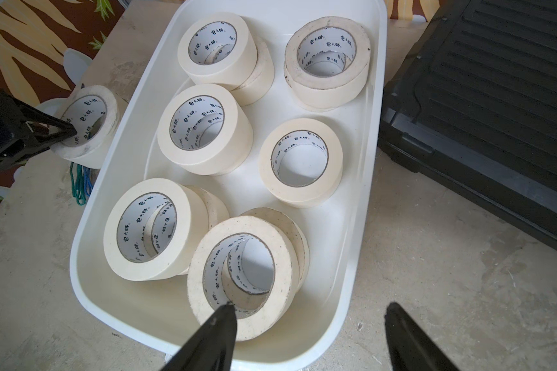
Query: Trimming a strip off just one side edge, which side, right or left, would you crop to cut out the art tape roll at pixel x=92, y=109 but keep the top roll at pixel x=329, y=47?
Result: left
Query: Would it be false to say the art tape roll at pixel x=92, y=109 is to the right of the top roll at pixel x=329, y=47 from the camera's view?
Result: yes
Query: If the robot shifts sideways to the camera's left, does it go away from or toward the shallow white plastic storage box at pixel x=144, y=309?
Result: toward
